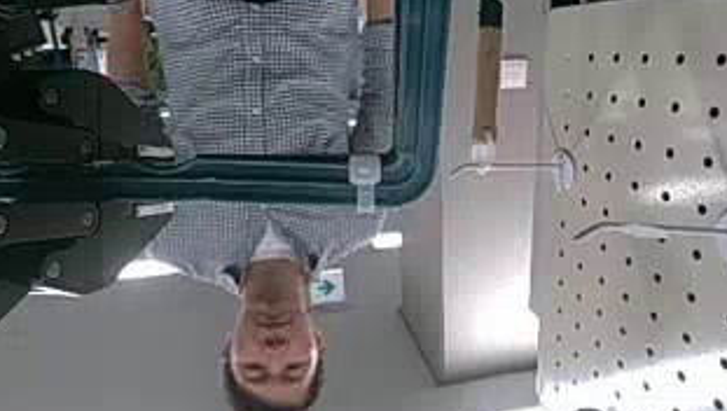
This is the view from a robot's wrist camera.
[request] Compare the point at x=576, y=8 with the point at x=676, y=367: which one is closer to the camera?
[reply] the point at x=676, y=367
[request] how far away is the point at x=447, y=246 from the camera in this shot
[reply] roughly 2.28 metres
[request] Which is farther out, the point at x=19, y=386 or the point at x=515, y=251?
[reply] the point at x=19, y=386
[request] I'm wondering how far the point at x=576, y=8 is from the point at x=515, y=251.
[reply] roughly 2.05 metres
